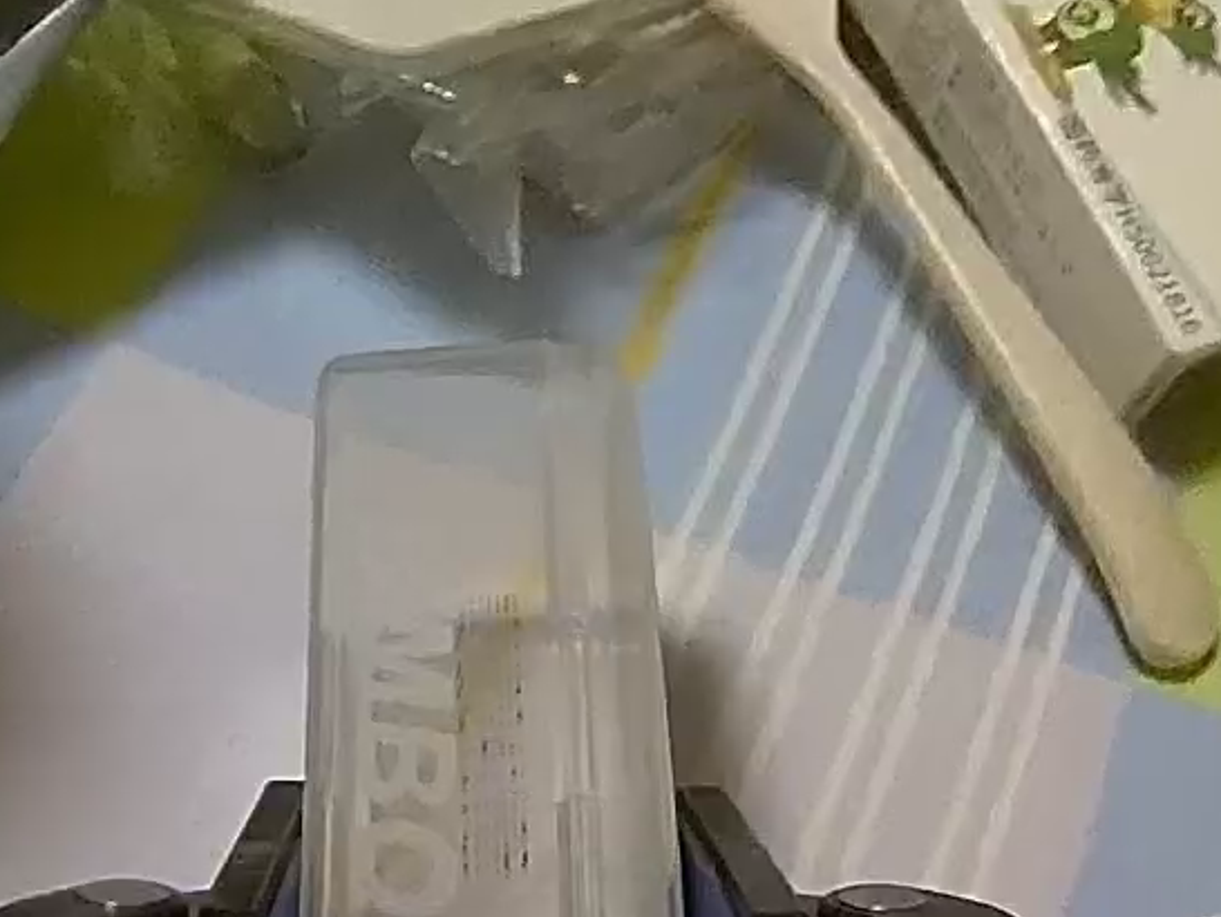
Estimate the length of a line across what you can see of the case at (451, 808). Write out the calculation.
Real size ≈ 2.6 cm
Endpoints: (307, 803), (678, 816)
Size in pixels = √((678 - 307)² + (816 - 803)²) = 371 px
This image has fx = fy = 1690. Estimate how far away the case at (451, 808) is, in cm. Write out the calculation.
Distance = focal length × real size / size in pixels = 1690 × 2.6 / 371 = 11.8 cm
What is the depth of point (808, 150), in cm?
24.3
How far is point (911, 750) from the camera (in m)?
0.189
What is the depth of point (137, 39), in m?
0.238
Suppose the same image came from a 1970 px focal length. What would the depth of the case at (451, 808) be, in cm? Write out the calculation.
Distance = focal length × real size / size in pixels = 1970 × 2.6 / 371 = 13.8 cm
